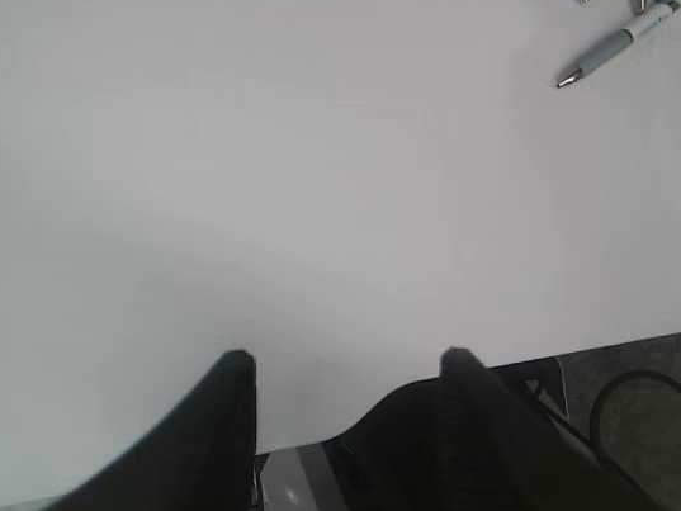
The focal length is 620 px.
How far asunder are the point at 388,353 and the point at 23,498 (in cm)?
21.7

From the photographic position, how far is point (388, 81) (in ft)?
1.21

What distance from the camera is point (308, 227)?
14.39 inches

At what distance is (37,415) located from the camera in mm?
346

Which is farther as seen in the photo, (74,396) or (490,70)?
(490,70)

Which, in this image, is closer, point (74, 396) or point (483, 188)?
point (74, 396)

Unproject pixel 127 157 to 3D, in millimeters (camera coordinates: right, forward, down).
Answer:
(-118, 345, -54)

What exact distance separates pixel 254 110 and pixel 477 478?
294 millimetres

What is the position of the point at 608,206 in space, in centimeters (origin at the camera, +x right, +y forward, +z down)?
(17.0, 39.9, -3.2)

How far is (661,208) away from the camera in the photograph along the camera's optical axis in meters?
0.41

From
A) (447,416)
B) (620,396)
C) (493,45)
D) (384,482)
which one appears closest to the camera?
(447,416)

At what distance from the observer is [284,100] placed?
35.8 cm

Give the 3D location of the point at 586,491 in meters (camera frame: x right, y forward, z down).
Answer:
(0.029, 0.074, 0.027)

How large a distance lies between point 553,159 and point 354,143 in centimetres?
12.7

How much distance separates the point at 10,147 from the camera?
33.4 cm

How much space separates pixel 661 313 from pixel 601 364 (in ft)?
3.37

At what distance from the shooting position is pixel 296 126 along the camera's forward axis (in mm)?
361

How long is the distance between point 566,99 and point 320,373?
22.7cm

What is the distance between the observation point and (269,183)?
0.36 metres

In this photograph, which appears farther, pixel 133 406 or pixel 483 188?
pixel 483 188

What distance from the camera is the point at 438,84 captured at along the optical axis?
0.37 meters

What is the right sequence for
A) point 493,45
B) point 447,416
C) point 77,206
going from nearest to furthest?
point 447,416 → point 77,206 → point 493,45

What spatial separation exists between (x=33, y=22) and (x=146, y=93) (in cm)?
6.8
